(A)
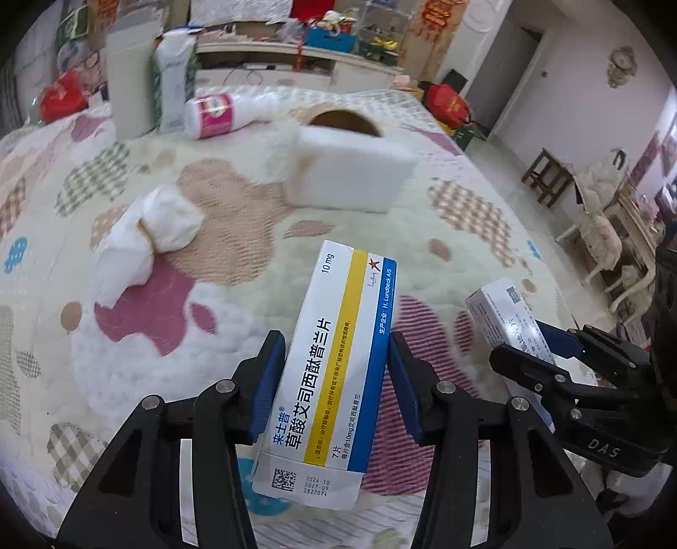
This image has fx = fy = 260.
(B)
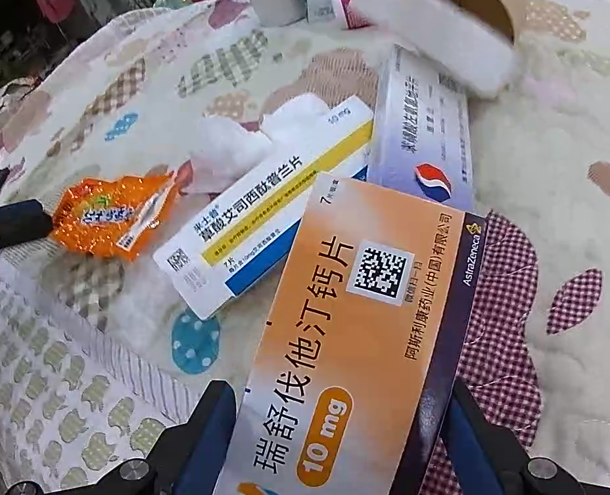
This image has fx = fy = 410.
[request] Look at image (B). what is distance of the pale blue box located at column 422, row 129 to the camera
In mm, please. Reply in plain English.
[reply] Somewhere near 166mm.
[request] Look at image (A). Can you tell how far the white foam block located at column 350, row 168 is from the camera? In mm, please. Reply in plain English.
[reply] 169mm.
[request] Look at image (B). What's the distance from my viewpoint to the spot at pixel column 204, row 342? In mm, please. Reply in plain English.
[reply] Looks like 179mm.
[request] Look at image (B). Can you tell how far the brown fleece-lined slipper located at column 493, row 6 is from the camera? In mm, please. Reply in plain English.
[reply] The brown fleece-lined slipper located at column 493, row 6 sits about 188mm away.
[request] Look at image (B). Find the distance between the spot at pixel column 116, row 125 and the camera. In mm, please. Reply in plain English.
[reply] About 383mm from the camera.
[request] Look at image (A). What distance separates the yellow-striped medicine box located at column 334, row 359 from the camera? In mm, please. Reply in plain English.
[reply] I'd estimate 105mm.
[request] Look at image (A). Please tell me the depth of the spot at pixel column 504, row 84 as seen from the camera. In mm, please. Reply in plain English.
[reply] Depth: 2413mm.
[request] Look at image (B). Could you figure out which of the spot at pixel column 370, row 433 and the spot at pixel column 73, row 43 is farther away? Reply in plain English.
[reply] It's the spot at pixel column 73, row 43.
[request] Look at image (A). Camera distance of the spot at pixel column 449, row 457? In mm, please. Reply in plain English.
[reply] Its depth is about 49mm.
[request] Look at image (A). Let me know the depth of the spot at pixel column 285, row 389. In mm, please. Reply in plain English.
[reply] I'd say 94mm.
